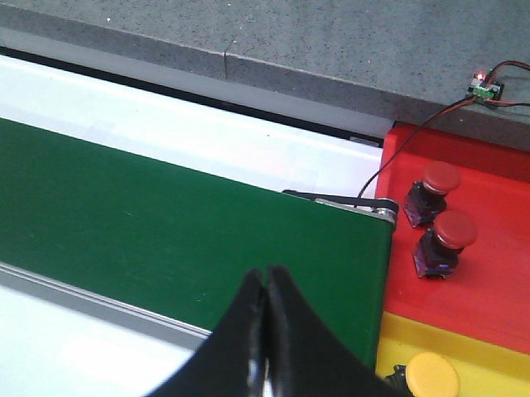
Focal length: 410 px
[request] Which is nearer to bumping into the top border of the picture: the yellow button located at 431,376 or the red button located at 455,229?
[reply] The red button.
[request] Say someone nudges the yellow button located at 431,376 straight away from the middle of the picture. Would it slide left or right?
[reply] Right.
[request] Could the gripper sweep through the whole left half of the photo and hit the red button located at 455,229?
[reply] No.
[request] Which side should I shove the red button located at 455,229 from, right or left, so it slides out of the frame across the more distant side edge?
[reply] Right.
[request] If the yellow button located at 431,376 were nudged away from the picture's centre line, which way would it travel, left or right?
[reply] Right.
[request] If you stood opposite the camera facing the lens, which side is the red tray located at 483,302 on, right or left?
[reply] Left.
